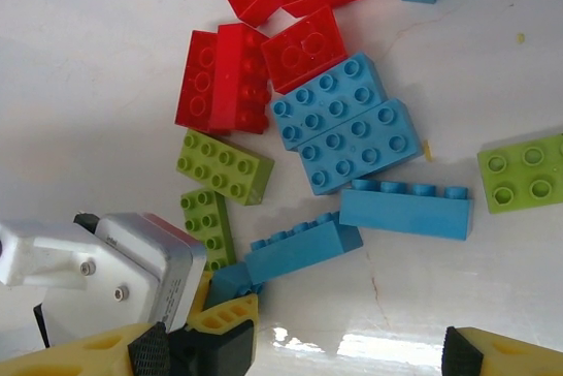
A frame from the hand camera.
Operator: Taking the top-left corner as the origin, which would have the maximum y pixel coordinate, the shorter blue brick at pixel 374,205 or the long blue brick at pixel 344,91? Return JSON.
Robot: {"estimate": "the shorter blue brick"}
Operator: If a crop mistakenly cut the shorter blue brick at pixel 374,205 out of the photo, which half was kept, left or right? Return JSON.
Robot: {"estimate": "left"}
